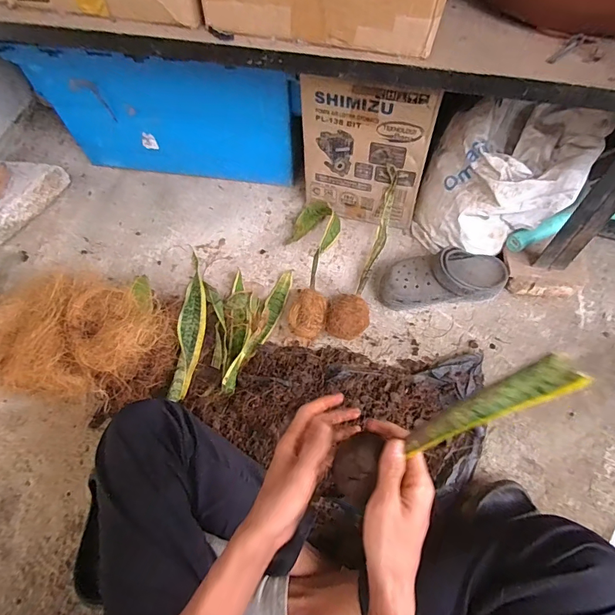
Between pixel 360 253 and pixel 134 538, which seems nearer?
pixel 134 538

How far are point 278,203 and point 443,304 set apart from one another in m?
0.447

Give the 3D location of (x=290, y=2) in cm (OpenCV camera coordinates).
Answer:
(-2.3, -39.1, 53.5)

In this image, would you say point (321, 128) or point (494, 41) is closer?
point (494, 41)

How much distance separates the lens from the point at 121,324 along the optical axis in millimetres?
721

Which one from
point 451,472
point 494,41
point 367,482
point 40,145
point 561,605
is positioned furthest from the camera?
point 40,145

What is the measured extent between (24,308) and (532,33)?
0.958 meters

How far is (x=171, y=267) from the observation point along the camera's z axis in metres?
0.902

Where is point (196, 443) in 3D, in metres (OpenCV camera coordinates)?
(-0.162, 0.198, 0.583)

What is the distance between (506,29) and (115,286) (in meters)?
0.774

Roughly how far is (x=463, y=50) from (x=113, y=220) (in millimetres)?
818

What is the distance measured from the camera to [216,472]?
57.5cm

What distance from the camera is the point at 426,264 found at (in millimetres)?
784

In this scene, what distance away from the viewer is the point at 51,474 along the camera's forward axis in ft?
2.293

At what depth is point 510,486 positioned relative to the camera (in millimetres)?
622

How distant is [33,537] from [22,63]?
87.6 centimetres

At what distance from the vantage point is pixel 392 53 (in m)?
0.555

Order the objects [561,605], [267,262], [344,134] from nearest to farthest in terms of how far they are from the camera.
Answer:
[561,605]
[344,134]
[267,262]

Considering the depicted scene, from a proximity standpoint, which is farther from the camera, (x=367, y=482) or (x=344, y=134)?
(x=344, y=134)

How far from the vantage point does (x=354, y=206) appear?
89.9cm

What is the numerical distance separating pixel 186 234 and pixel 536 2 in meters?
0.744

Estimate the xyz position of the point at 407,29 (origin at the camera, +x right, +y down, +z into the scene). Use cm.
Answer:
(12.7, -35.2, 53.1)

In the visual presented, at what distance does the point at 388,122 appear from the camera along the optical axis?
712 millimetres
